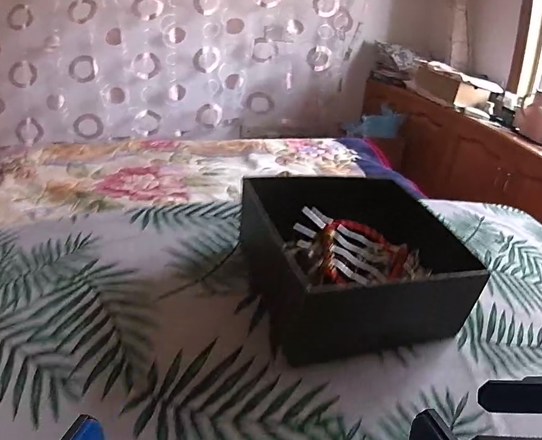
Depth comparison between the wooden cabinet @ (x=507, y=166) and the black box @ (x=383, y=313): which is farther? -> Looks like the wooden cabinet.
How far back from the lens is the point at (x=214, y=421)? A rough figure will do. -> 6 inches or so.
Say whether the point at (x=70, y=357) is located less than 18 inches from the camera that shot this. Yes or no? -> Yes.
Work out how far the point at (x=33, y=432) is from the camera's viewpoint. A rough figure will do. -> 5 inches.
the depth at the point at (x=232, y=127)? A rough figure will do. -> 83 inches from the camera.
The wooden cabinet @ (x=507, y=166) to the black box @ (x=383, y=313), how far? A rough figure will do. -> Just about 58 inches.
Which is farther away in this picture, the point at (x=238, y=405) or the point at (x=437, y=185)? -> I'd go with the point at (x=437, y=185).
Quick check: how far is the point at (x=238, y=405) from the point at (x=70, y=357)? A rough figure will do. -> Around 4 inches.
